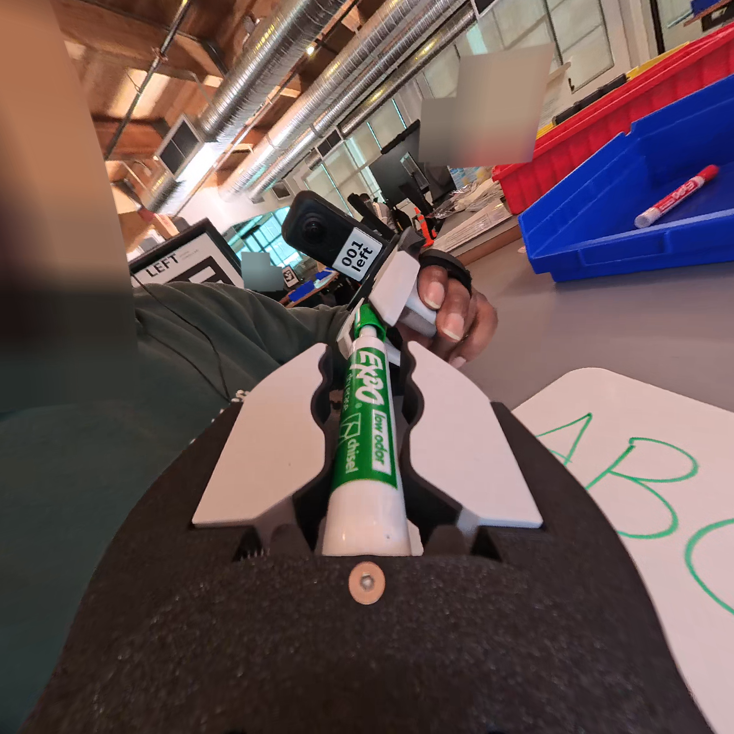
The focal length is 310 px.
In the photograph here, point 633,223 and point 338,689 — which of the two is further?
point 633,223

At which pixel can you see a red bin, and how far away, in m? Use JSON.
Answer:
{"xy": [566, 157], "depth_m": 0.623}

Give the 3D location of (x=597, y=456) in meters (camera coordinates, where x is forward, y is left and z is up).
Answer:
(0.200, -0.150, -0.058)

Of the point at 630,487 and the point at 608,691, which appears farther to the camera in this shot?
the point at 630,487

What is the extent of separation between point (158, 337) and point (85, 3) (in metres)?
3.868

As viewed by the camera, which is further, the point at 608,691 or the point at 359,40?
the point at 359,40

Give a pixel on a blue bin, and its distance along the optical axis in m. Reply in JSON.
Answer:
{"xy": [619, 246], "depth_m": 0.314}

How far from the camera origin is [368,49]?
408.9 cm

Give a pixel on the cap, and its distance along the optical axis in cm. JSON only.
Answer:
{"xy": [370, 317], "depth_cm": 15.6}

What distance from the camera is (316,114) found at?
4714mm

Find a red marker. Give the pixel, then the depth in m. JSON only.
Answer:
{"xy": [675, 196], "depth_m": 0.384}

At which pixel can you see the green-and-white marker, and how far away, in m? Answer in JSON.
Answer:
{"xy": [365, 449], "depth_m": 0.075}

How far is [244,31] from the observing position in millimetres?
3192

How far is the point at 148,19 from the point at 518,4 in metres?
5.199

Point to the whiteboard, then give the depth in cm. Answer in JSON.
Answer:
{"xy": [619, 401], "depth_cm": 22.3}

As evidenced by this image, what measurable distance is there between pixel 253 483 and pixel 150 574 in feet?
0.073

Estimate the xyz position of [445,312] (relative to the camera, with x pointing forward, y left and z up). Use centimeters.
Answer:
(17.7, -4.5, 3.2)

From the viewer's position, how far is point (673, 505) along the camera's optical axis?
0.519ft

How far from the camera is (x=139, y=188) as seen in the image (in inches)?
160.32

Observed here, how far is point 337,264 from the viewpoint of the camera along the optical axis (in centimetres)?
27.3

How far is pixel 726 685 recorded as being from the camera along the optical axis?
0.110 meters

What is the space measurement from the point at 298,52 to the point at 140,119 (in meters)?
1.964

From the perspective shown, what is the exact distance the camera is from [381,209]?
2.970m
